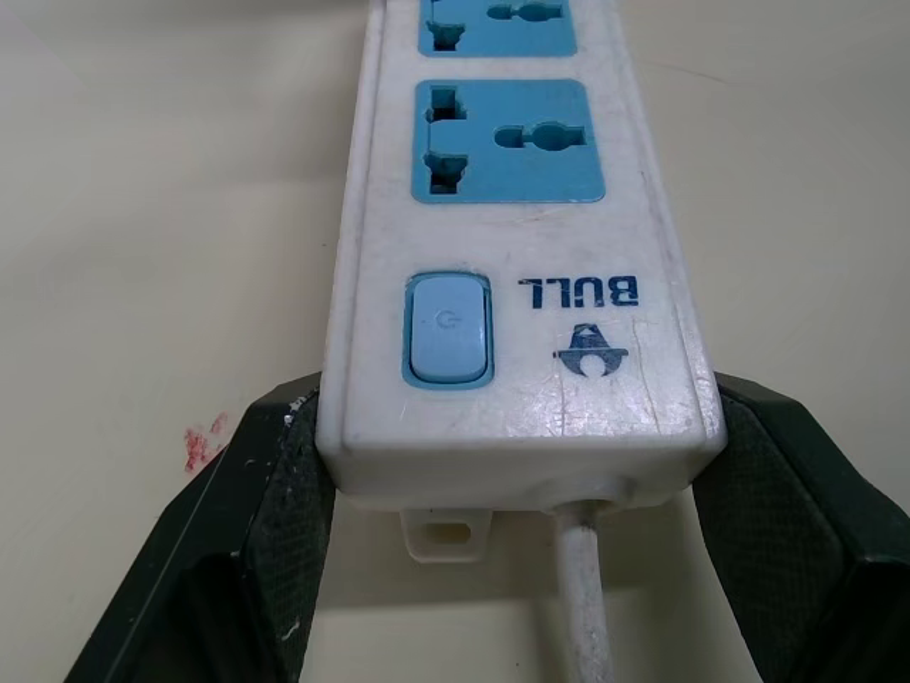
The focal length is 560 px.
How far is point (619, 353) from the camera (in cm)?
8.0
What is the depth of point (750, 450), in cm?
7.3
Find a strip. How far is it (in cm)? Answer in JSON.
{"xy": [512, 283], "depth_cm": 8.7}
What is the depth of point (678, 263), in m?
0.089
